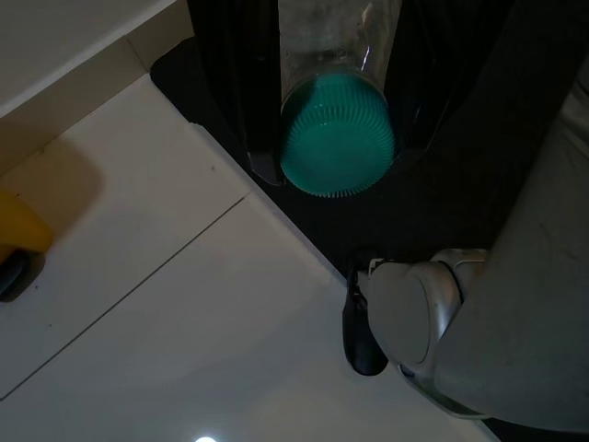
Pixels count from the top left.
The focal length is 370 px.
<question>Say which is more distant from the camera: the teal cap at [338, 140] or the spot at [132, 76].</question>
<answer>The spot at [132, 76].</answer>
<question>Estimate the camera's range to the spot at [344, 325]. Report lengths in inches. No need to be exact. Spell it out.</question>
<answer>Twenty-two inches.</answer>
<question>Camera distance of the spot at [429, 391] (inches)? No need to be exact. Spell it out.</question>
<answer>Ten inches.</answer>
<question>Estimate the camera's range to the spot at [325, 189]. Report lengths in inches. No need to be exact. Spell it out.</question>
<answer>Four inches.</answer>
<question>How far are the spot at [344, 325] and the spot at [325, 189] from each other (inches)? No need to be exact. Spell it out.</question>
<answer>Nineteen inches.</answer>
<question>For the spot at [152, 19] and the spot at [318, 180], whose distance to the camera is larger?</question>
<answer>The spot at [152, 19].</answer>
